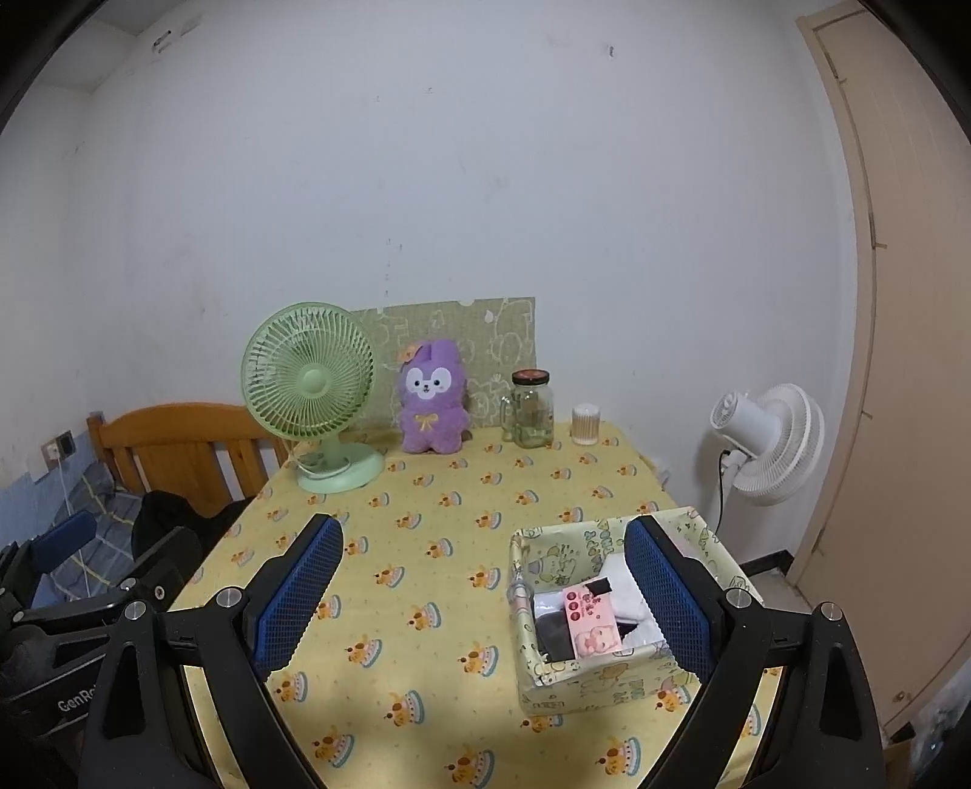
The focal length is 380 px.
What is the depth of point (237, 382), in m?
0.774
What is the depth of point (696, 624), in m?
0.064
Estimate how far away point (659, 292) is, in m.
0.727
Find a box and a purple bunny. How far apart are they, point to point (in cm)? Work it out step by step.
Box: at (583, 686), depth ≈ 20.6 cm
Purple bunny: at (433, 398), depth ≈ 70.2 cm
Offset in the image plane ≈ 27.7 cm
Depth offset = 70.2 − 20.6 = 49.6 cm
Straight-line distance = √(offset in the image plane² + depth offset²) = √(27.7² + 49.6²) = 56.8 cm
